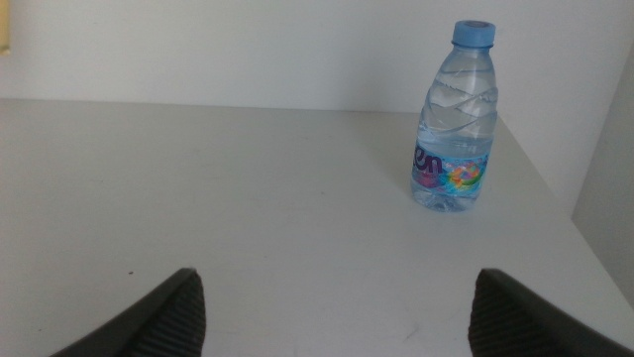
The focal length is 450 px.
(1) If you covered the half of the photo that doesn't show the bottle @ (459, 113), which half would stay visible, left or right?
Solution: right
(2) Suppose a haze effect is added that grows stronger toward the top of the picture; which of the bottle @ (459, 113) or the blue cap @ (474, 33) looks hazier?
Solution: the blue cap
(3) On a round trip from its current spot to the blue cap @ (474, 33) and back, does the gripper's return leg head left in the camera view?
Solution: yes
(4) If this image loads line by line from the top down, which of the bottle @ (459, 113) or the blue cap @ (474, 33) appears on screen first?
Solution: the blue cap
